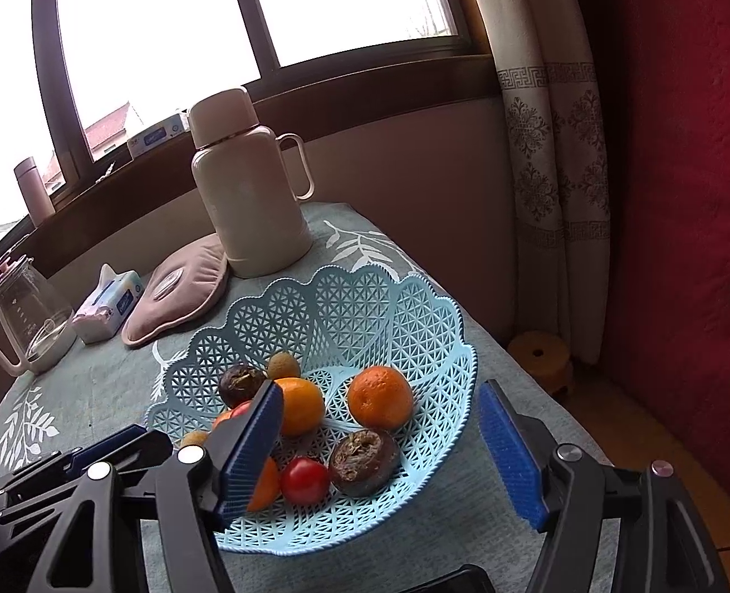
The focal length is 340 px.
pixel x=361, y=23 z-depth - 65.6 cm
pixel x=202, y=148 z-depth - 37.4 cm
pixel x=302, y=520 z-depth - 15.3 cm
